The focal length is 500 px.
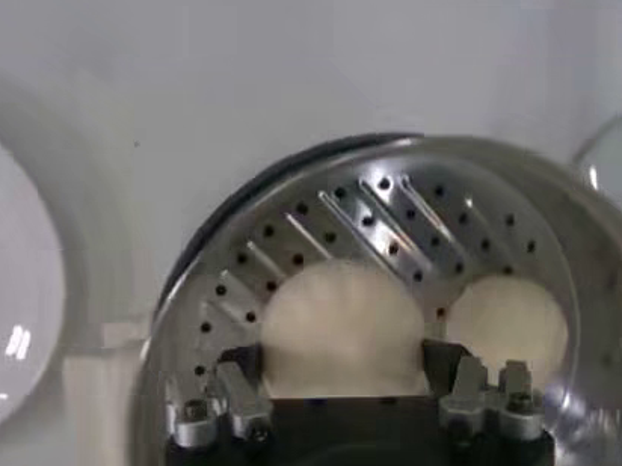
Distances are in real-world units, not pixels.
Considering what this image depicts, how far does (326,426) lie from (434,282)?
0.577 feet

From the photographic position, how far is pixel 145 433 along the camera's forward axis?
0.810 ft

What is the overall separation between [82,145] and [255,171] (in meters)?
0.139

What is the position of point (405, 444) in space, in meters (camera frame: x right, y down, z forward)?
(0.028, 0.063, 0.145)

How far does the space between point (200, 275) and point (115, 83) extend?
0.205 m

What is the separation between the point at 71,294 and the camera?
427 mm

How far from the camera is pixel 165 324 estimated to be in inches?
10.18

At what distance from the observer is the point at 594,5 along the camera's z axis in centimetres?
44.5

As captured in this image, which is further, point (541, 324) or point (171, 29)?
point (171, 29)

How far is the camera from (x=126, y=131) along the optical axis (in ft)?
1.342

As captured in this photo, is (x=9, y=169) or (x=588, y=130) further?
(x=588, y=130)

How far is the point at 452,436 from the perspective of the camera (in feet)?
0.488

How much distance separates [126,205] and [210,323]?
6.73 inches

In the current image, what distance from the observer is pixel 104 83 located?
0.400 meters

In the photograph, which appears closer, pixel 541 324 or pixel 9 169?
pixel 541 324

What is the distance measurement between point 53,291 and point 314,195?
24.5 centimetres

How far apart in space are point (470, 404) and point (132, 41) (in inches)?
14.55

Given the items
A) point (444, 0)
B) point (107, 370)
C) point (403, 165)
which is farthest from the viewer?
point (444, 0)

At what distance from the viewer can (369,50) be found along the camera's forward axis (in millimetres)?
425

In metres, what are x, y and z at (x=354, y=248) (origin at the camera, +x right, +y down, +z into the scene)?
(0.026, 0.009, 0.302)

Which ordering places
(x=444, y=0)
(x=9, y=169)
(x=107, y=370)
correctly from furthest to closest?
(x=444, y=0)
(x=9, y=169)
(x=107, y=370)

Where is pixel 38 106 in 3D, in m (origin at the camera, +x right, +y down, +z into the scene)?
(-0.211, -0.098, 0.396)

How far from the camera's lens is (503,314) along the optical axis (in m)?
0.296
